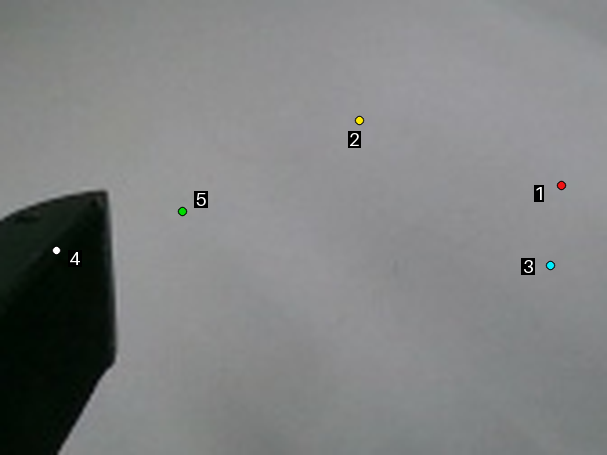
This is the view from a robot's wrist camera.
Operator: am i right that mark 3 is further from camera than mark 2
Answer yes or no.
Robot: No
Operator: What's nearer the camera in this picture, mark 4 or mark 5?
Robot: Mark 4
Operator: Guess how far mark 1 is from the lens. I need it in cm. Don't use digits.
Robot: Sixteen centimetres
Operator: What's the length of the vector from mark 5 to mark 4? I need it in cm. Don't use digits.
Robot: Nine centimetres
